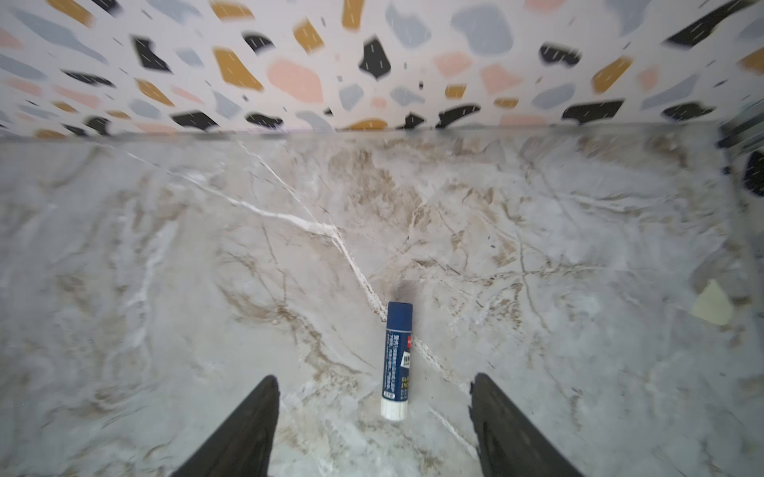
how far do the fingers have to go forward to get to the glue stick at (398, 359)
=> 11.4 centimetres.
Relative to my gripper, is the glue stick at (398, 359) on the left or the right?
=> Right.
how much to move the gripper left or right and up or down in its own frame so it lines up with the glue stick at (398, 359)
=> Right 2.3 centimetres / down 12.2 centimetres.
